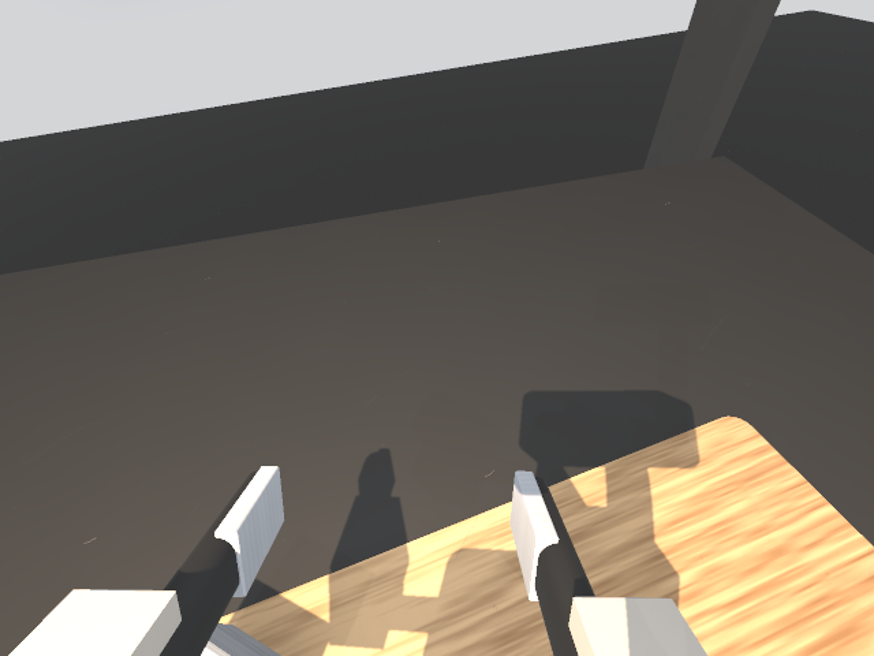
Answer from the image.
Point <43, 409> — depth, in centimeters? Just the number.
26.2
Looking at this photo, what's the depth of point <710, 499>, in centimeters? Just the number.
17.9
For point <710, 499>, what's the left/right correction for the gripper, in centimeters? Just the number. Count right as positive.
14.6
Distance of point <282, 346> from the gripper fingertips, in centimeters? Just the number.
19.0
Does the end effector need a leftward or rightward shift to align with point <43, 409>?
left
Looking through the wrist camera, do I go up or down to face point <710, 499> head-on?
down
